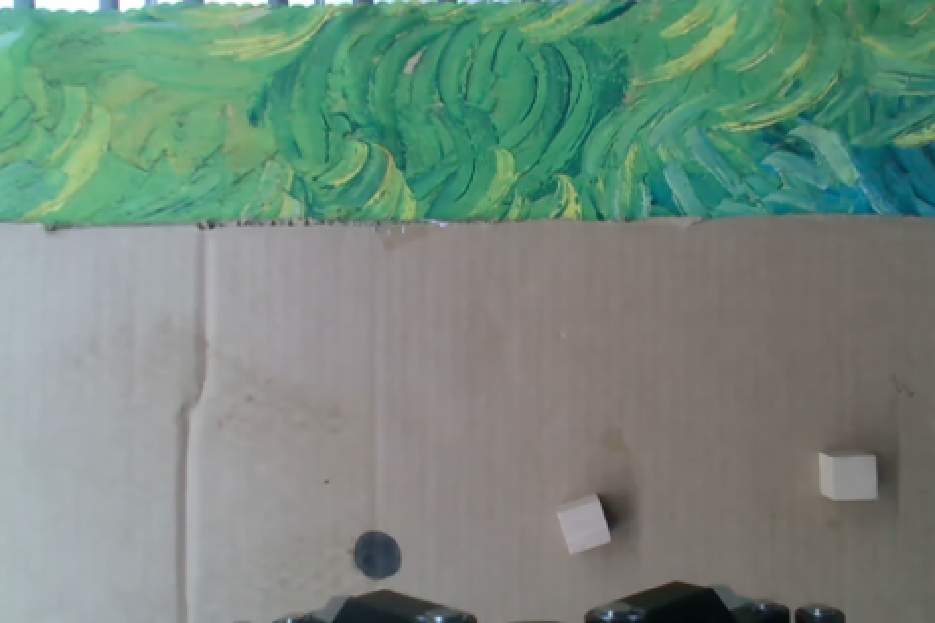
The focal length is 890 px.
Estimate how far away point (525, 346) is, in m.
0.417
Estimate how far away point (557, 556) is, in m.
0.417
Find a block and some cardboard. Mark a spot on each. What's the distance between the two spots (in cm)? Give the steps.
Block: pixel (582, 519), depth ≈ 39.8 cm
Cardboard: pixel (429, 377), depth ≈ 41.6 cm
Gap in the image plane ≈ 9.5 cm
Depth gap = 41.6 - 39.8 = 1.8 cm
Total distance = √(gap in the image plane² + depth gap²) = √(9.5² + 1.8²) = 9.7 cm
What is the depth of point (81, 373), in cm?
41.3
